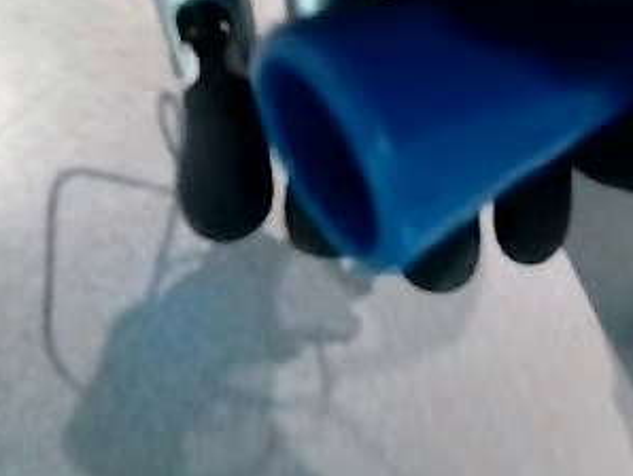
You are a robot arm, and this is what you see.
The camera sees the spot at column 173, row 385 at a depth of 0.398 m.
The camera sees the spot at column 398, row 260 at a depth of 0.086 m.
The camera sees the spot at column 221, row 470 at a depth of 0.403 m.
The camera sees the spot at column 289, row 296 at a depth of 0.424 m.
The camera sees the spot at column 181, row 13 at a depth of 0.119 m.
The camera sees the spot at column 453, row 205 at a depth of 0.083 m.
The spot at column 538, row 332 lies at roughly 0.482 m from the camera.
